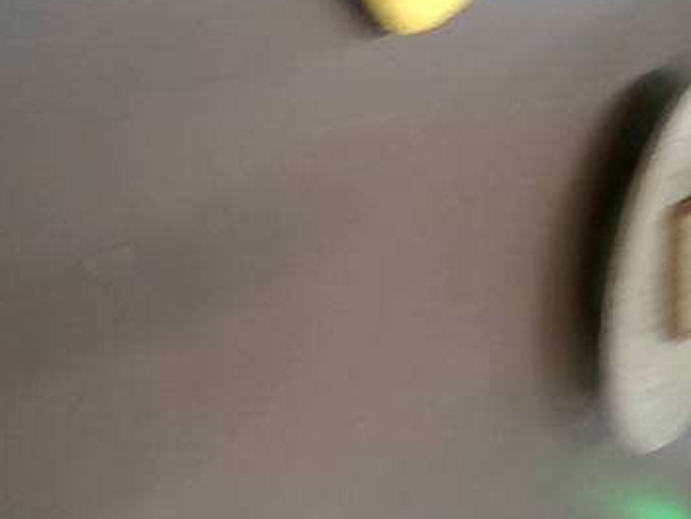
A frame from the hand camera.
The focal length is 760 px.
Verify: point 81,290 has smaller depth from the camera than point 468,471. yes
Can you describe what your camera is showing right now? I see a blurry, plain grey-brown surface filling most of the view. A pale, rounded object that looks like a plate is cut off at the right, with something brown and tan on it. There is also a bit of something yellow at the top and a green glow in the bottom right corner.
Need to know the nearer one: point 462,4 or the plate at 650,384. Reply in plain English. Should be point 462,4.
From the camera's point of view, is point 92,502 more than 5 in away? yes
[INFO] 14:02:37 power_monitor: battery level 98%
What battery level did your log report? The log reported a battery level of 98%.
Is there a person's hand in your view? No, there isn't.
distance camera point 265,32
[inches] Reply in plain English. Point 265,32 sits about 11.1 in away.
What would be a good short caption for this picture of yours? Blurry tabletop with objects at the edges
